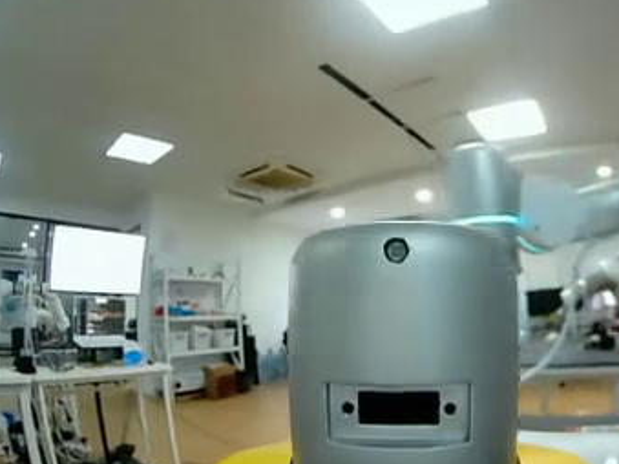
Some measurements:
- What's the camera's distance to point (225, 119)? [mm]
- around 3283 millimetres
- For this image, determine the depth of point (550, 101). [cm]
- around 262.3 centimetres
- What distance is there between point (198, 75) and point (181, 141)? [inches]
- around 43.1 inches
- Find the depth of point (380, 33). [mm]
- around 2208 millimetres
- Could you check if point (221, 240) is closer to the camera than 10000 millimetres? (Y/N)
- Y
